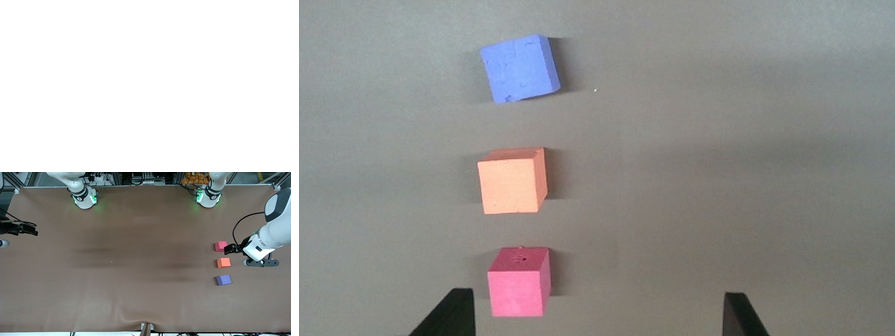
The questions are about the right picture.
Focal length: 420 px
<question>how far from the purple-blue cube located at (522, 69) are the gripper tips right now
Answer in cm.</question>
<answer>31.8 centimeters</answer>
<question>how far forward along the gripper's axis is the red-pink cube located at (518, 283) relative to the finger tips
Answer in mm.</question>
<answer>310 millimeters</answer>
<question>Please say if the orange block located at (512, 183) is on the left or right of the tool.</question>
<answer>left</answer>
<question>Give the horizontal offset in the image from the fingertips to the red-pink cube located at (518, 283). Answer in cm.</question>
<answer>left: 11.4 centimeters</answer>
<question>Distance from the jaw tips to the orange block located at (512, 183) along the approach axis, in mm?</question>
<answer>287 millimeters</answer>
